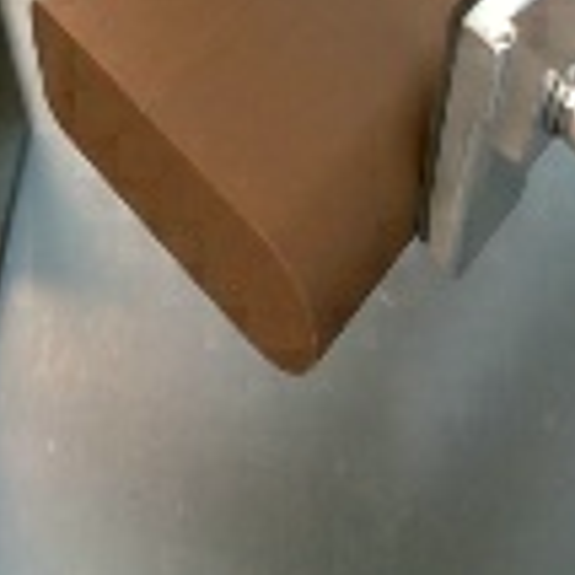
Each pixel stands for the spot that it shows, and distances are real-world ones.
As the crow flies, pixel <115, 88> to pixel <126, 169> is 1.3 centimetres.
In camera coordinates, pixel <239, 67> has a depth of 13.1 centimetres.
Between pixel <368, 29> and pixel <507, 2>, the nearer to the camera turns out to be pixel <507, 2>.
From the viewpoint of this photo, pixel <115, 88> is 12.9 centimetres away.
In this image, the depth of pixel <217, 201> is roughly 12.3 centimetres.
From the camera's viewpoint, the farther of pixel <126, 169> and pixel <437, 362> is pixel <437, 362>.
